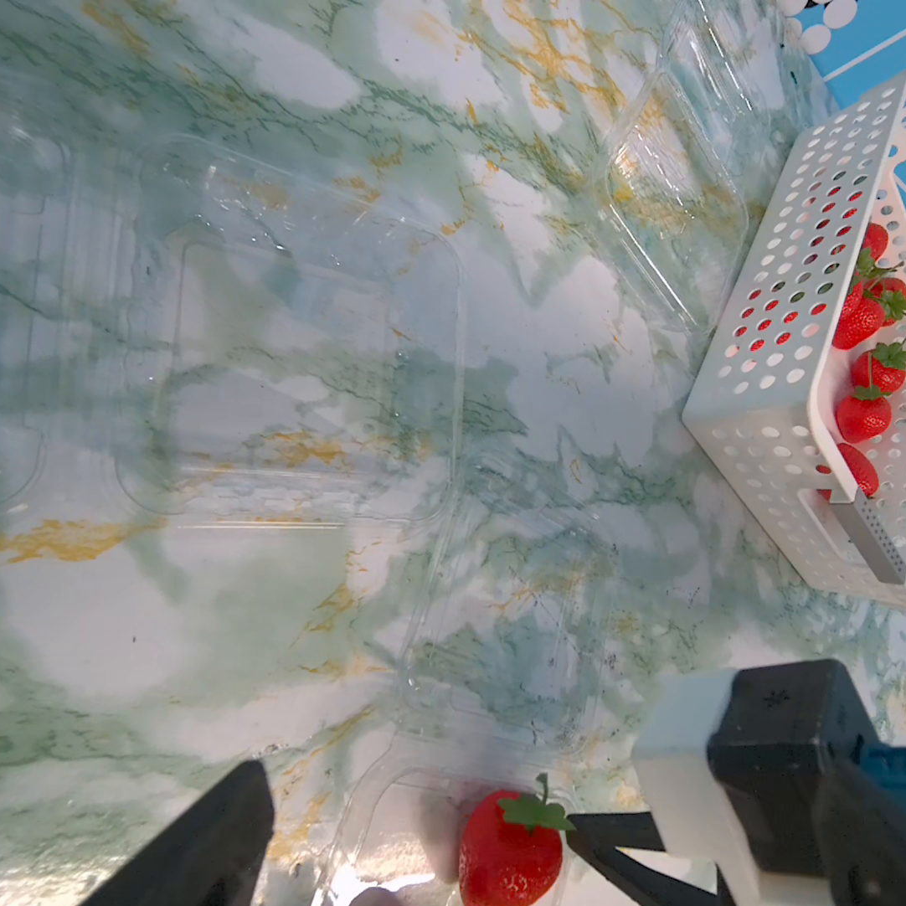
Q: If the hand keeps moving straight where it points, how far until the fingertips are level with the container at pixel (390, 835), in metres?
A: 0.071 metres
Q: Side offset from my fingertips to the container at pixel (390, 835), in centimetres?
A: Left by 5.4 centimetres
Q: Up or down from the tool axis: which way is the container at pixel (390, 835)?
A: Down
